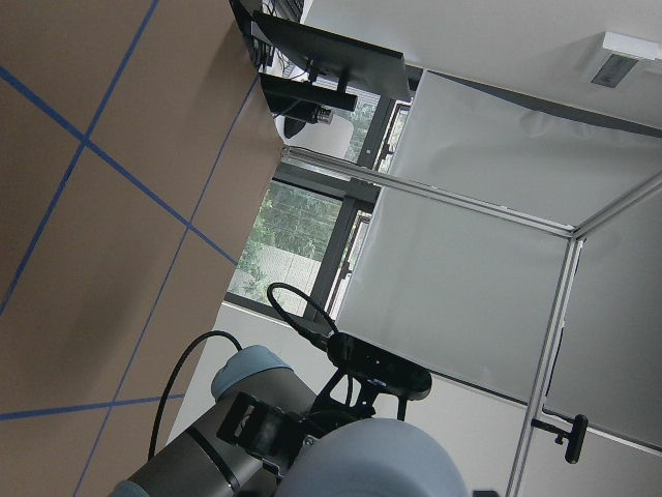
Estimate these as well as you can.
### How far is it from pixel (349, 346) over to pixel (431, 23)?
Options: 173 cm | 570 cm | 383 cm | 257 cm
257 cm

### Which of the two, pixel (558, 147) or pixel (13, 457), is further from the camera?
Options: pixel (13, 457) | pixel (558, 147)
pixel (558, 147)

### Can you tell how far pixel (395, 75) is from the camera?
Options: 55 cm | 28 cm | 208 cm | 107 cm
107 cm

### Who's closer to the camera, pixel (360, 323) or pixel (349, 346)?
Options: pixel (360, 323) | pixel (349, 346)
pixel (349, 346)

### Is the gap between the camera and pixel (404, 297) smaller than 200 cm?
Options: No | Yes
No

